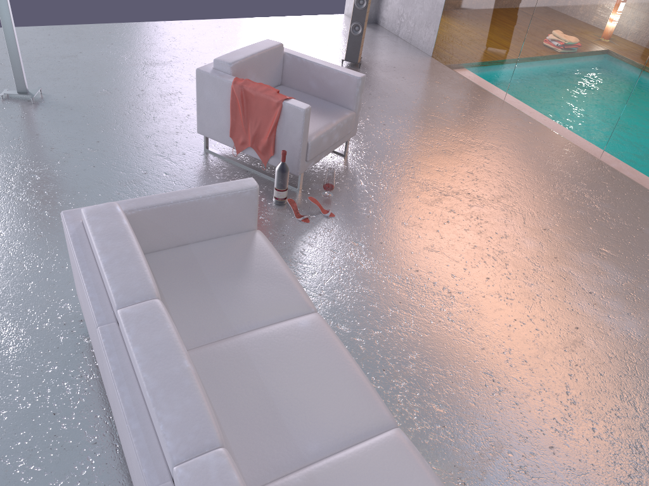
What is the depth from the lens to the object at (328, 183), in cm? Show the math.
Edges: (331, 166), (327, 197)
True size parallel to the image plane ≈ 23.8 cm
Size in the image = sqrt((331 - 327)^2 + (197 - 166)^2) = 31 px
Focal length ≈ 560 px
Distance = focal length * true size / size in the image = 560 * 23.8 / 31 = 429.9 cm
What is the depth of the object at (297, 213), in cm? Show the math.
Edges: (287, 198), (308, 223)
True size parallel to the image plane ≈ 23.4 cm
Size in the image = sqrt((308 - 287)^2 + (223 - 198)^2) = 33 px
Distance = focal length * true size / size in the image = 560 * 23.4 / 33 = 397.1 cm
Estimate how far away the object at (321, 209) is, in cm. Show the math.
Edges: (308, 196), (333, 217)
True size parallel to the image plane ≈ 24.0 cm
Size in the image = sqrt((333 - 308)^2 + (217 - 196)^2) = 33 px
Distance = focal length * true size / size in the image = 560 * 24.0 / 33 = 407.3 cm
